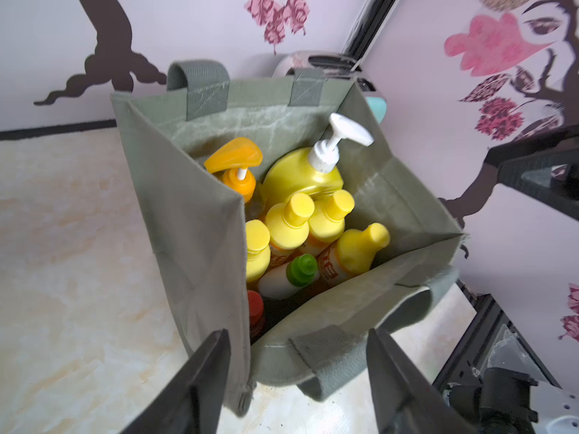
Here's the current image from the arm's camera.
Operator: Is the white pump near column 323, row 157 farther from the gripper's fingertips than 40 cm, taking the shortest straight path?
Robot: no
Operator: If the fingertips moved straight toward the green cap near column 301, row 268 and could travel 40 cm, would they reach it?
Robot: yes
